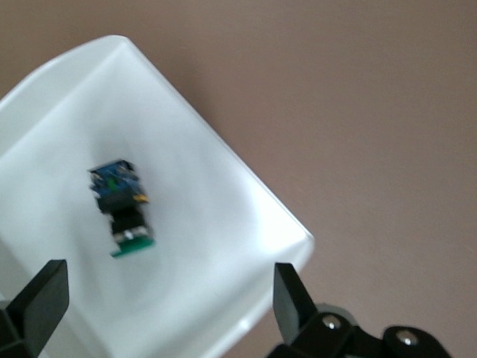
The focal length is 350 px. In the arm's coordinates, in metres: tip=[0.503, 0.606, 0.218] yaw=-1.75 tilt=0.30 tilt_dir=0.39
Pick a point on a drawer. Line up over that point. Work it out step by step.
Drawer: at (204, 197)
Where the gripper would land: (211, 234)
Gap right in the picture ≈ -0.006 m
Gap up in the picture ≈ 0.031 m
Picture right, in the arm's axes = (cos(yaw), sin(yaw)) = (cos(-1.75), sin(-1.75)) = (-0.178, -0.984)
Picture up, in the arm's axes = (-sin(yaw), cos(yaw)) = (0.984, -0.178)
Move = gap right · picture right + gap up · picture up = -0.006 · (-0.178, -0.984) + 0.031 · (0.984, -0.178) = (0.032, 0.000) m
Target = tip + move = (0.503, 0.606) + (0.032, 0.000) = (0.535, 0.606) m
Distance to move = √(0.032² + 0.000²) = 0.032 m
Lined up already (within 0.02 m)? 0.032 ≥ 0.02, so no
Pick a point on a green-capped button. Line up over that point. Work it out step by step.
Green-capped button: at (121, 204)
Where the gripper would land: (211, 234)
Gap right in the picture ≈ -0.072 m
Gap up in the picture ≈ 0.027 m
Picture right, in the arm's axes = (cos(yaw), sin(yaw)) = (cos(-1.75), sin(-1.75)) = (-0.178, -0.984)
Picture up, in the arm's axes = (-sin(yaw), cos(yaw)) = (0.984, -0.178)
Move = gap right · picture right + gap up · picture up = -0.072 · (-0.178, -0.984) + 0.027 · (0.984, -0.178) = (0.039, 0.066) m
Target = tip + move = (0.503, 0.606) + (0.039, 0.066) = (0.542, 0.672) m
Distance to move = √(0.039² + 0.066²) = 0.077 m
Lined up already (within 0.02 m)? 0.077 ≥ 0.02, so no
